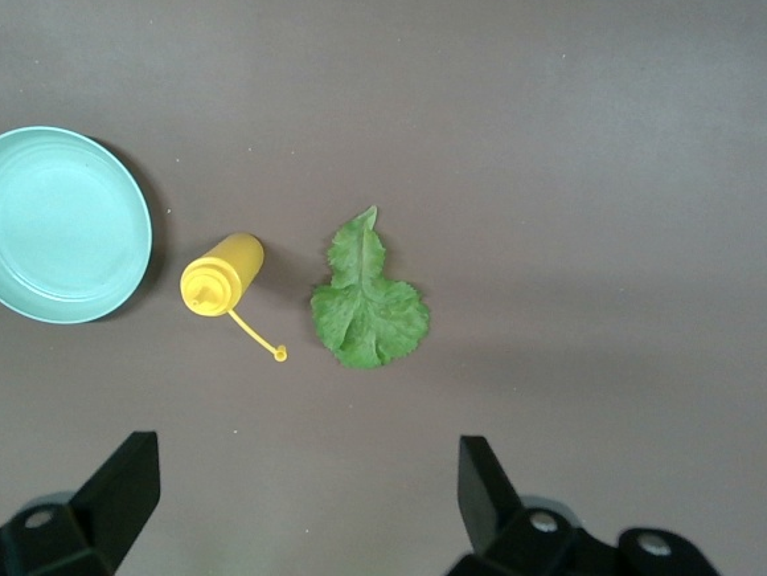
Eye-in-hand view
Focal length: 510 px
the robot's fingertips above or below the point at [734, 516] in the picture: above
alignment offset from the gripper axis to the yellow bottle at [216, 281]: 86 mm to the left, 18 mm up
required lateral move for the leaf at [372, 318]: right
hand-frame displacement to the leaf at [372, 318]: 40 mm to the right, 44 mm down, 370 mm forward
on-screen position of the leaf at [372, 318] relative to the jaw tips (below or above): above
